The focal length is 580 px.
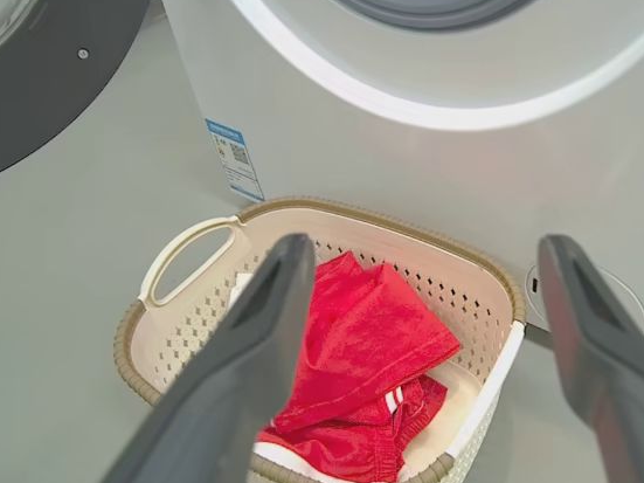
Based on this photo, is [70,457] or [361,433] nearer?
[361,433]

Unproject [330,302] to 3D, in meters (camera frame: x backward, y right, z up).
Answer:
(-0.502, 0.008, -0.050)

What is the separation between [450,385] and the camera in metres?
0.517

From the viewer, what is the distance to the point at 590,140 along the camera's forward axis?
0.374 metres

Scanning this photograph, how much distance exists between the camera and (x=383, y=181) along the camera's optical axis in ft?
1.770

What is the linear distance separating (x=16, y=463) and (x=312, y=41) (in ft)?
1.523

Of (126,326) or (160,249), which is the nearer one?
(126,326)

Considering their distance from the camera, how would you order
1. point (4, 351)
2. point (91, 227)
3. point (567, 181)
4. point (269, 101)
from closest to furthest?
point (567, 181) < point (269, 101) < point (4, 351) < point (91, 227)

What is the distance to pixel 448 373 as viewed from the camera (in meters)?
0.519

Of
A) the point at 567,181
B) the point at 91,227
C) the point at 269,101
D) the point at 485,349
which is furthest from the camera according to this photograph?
the point at 91,227

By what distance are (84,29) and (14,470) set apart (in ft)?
1.272

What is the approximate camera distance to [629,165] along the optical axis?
1.201ft

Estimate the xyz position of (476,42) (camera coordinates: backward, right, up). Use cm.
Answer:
(-40.9, 11.2, 14.6)

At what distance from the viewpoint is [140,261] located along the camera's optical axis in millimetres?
742

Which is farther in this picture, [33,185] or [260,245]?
[33,185]

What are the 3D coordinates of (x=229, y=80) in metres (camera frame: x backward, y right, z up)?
(-0.601, -0.091, 0.165)

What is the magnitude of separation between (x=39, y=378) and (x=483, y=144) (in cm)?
50.1

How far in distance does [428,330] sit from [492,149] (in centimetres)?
16.6

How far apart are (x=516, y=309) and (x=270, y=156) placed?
13.26 inches

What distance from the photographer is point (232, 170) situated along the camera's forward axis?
28.05 inches

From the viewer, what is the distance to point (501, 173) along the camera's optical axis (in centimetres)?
44.1

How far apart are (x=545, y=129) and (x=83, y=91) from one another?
36.3cm

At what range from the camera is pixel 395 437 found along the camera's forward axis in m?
0.464
